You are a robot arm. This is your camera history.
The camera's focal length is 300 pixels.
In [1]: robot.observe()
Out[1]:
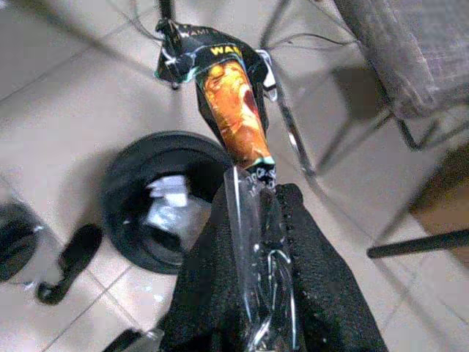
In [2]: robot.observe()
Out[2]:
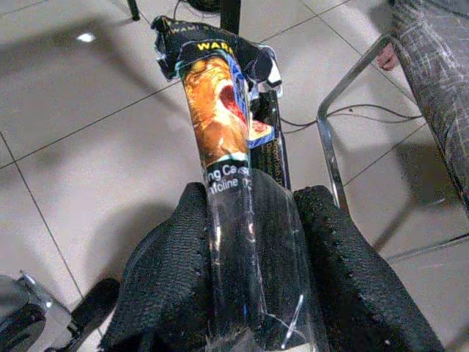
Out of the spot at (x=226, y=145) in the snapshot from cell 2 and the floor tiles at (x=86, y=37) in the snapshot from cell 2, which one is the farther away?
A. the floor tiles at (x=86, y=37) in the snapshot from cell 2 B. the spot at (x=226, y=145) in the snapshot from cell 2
A
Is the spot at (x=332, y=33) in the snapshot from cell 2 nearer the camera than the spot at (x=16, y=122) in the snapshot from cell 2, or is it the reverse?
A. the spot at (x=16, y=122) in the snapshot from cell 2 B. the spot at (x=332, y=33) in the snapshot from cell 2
A
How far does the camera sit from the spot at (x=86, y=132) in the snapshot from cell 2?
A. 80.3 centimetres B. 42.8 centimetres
A
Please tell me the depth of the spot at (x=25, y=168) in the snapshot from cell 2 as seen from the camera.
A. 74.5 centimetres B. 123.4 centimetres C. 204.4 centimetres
A
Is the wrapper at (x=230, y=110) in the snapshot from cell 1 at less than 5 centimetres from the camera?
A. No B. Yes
A
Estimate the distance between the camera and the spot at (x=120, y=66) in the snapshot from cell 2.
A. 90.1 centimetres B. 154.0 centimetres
A
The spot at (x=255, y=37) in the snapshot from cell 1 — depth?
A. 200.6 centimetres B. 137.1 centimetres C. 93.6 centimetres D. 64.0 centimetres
C
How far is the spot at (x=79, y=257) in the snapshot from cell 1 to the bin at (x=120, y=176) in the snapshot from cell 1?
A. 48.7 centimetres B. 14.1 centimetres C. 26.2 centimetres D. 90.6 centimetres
C
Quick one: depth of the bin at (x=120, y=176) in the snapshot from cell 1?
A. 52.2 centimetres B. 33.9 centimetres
A
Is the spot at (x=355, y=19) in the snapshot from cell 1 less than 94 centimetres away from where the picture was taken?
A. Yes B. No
A
